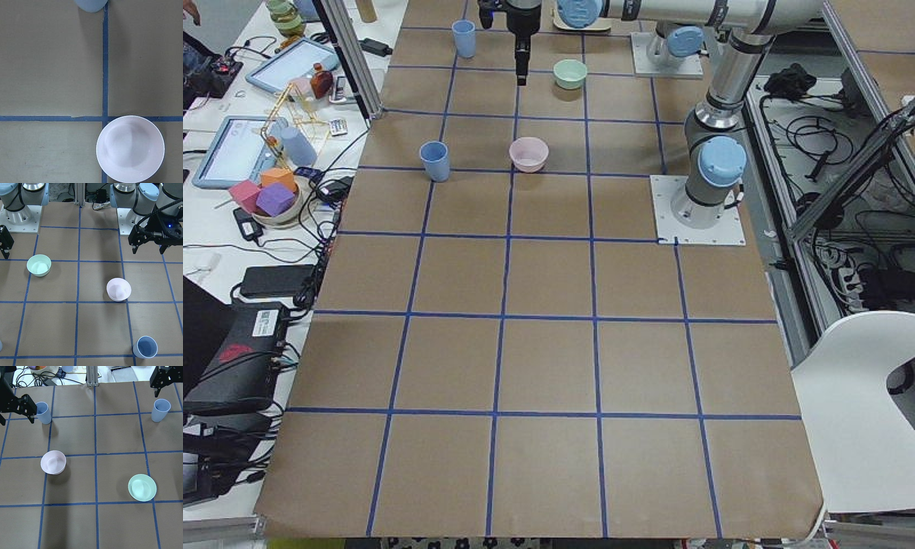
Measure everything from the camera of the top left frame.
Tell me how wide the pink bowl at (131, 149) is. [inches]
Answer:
4.7
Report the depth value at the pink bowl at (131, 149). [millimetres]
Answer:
483
